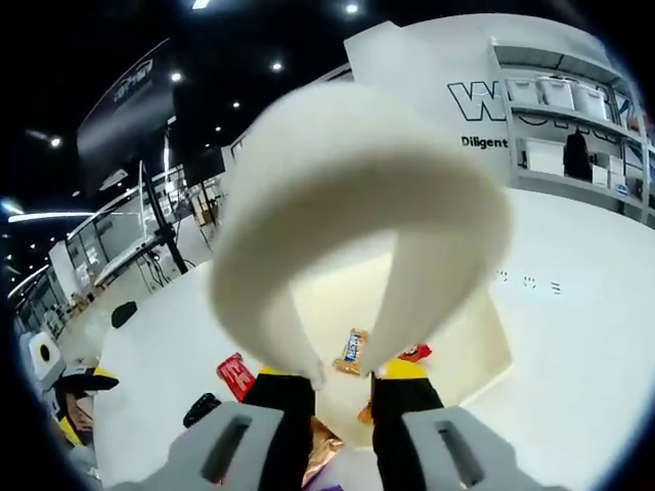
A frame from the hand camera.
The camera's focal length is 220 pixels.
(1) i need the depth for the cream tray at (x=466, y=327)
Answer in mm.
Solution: 168 mm.
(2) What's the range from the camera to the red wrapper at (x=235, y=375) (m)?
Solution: 0.162 m.
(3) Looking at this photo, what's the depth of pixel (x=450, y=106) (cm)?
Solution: 164.1 cm.
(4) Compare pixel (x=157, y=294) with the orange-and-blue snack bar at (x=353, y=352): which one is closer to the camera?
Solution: The orange-and-blue snack bar at (x=353, y=352).
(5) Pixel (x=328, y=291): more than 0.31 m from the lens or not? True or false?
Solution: False.
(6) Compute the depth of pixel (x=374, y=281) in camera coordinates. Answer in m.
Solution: 0.258 m.
